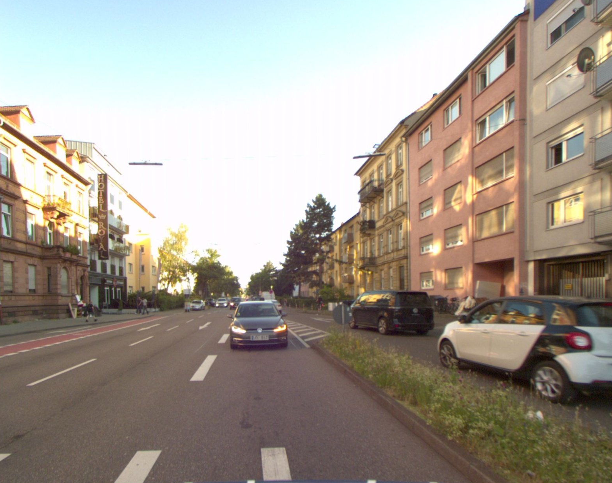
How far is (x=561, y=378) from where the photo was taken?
5.18m

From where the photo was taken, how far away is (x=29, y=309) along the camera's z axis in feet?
72.2

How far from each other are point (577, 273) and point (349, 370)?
1755 centimetres

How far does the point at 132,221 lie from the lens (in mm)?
46651

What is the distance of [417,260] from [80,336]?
26.1 m

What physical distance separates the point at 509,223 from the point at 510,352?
17271 mm

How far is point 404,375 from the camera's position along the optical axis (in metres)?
6.14

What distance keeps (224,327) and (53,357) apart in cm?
1026

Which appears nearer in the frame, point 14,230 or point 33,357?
point 33,357

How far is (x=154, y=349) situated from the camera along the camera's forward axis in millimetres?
11106

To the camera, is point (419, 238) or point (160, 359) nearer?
point (160, 359)

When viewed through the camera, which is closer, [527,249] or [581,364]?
[581,364]

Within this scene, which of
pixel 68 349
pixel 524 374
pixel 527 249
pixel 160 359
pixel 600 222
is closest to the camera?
pixel 524 374

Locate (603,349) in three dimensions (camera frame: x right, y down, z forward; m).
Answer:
(3.58, 1.37, 4.83)

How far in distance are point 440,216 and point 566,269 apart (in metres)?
10.2

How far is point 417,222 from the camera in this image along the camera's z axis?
106 ft

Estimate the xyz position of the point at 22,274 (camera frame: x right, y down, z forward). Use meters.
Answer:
(-19.67, 2.09, 21.92)

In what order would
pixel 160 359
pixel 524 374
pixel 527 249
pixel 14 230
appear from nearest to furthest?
pixel 524 374
pixel 160 359
pixel 527 249
pixel 14 230

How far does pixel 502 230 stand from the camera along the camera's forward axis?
21958 mm

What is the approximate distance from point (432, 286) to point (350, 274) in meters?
19.6

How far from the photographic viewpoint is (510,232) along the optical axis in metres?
21.1

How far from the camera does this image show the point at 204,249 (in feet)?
184

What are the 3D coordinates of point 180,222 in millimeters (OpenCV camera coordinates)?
(-20670, -3043, 56464)
